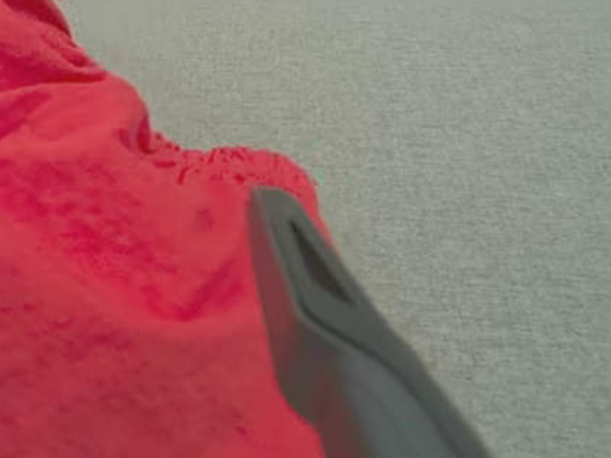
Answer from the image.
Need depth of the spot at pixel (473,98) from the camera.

32.2 cm

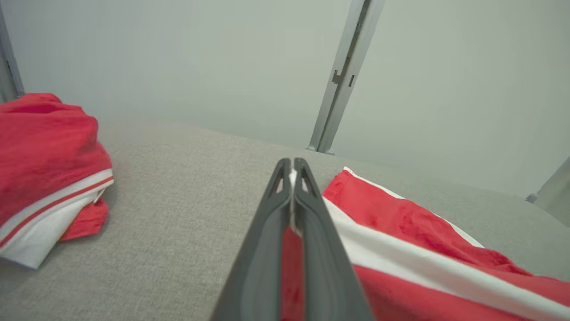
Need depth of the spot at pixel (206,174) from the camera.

30.7 cm

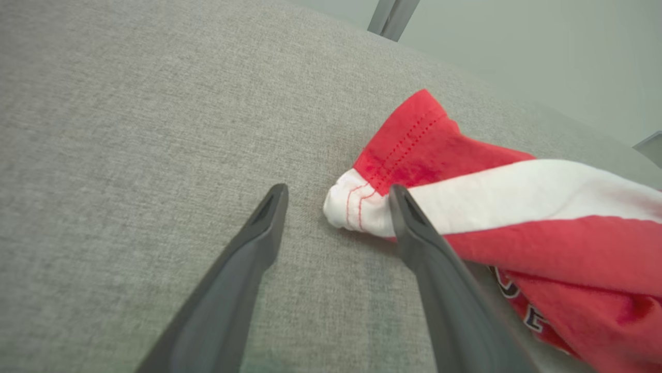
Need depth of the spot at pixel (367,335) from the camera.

9.7 cm

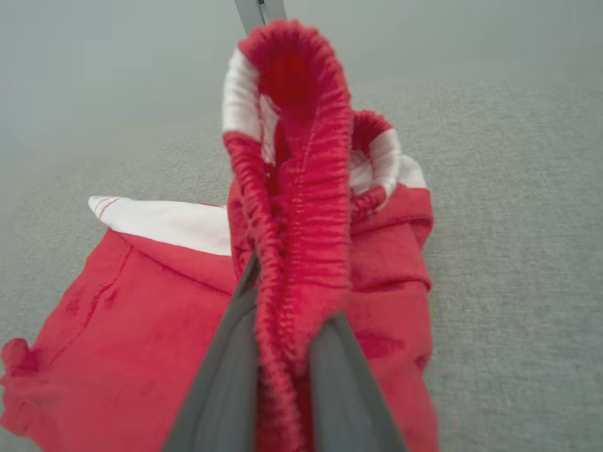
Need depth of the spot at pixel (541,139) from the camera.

19.9 cm

